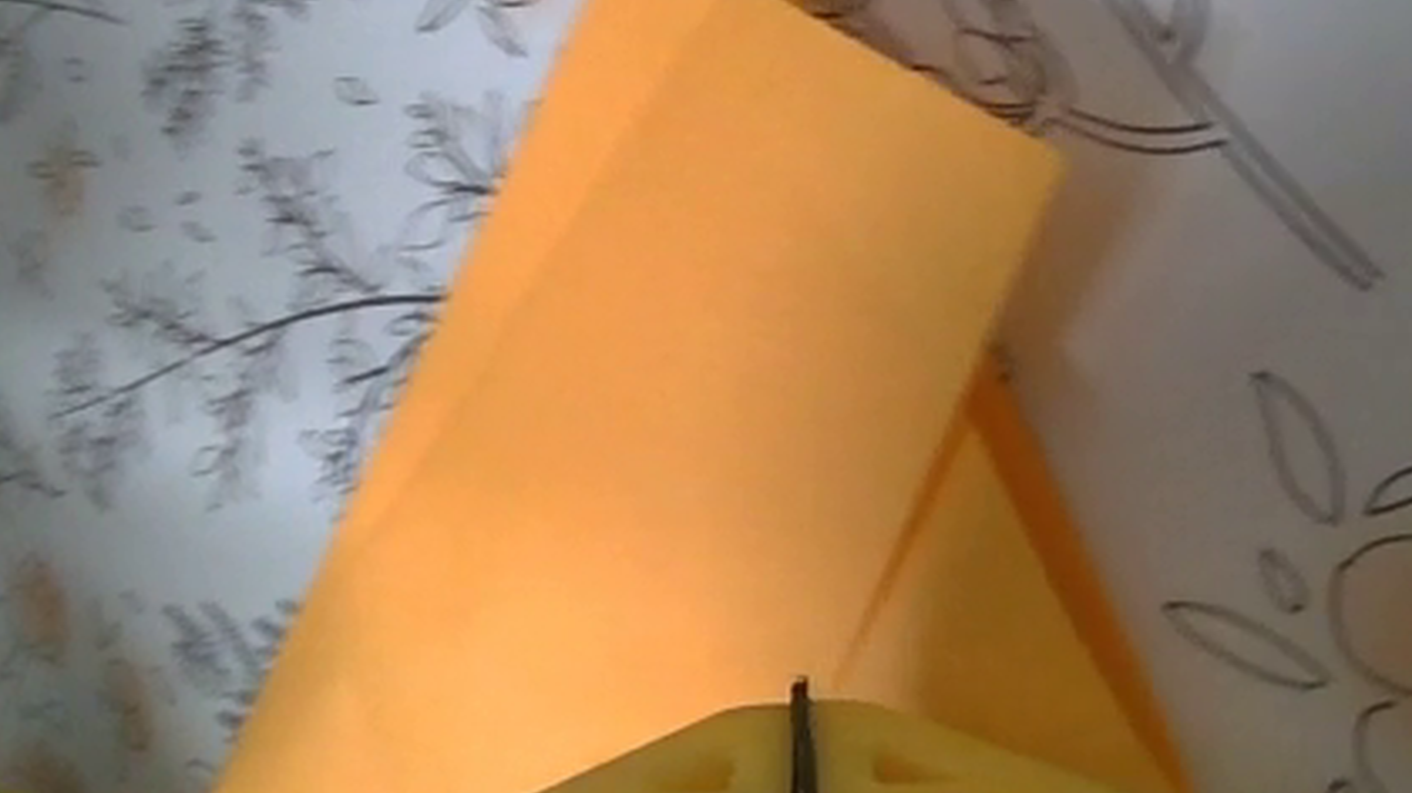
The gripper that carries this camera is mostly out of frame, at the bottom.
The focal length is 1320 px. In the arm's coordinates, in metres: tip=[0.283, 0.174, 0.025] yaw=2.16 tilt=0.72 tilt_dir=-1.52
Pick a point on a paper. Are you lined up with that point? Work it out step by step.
Paper: pixel (677, 401)
Where the gripper would land if lowered vertically: (875, 717)
Gap right in the picture ≈ -0.018 m
Gap up in the picture ≈ 0.023 m
Picture right, in the arm's axes = (cos(yaw), sin(yaw)) = (cos(2.16), sin(2.16)) = (-0.556, 0.831)
Picture up, in the arm's axes = (-sin(yaw), cos(yaw)) = (-0.831, -0.556)
Move = gap right * picture right + gap up * picture up = -0.018 * (-0.556, 0.831) + 0.023 * (-0.831, -0.556) = (-0.009, -0.028) m
Target = tip + move = (0.283, 0.174) + (-0.009, -0.028) = (0.274, 0.146) m
Distance to move = sqrt((-0.009)^2 + (-0.028)^2) = 0.029 m
Lined up (within 0.02 m)? 0.029 >= 0.02, so no
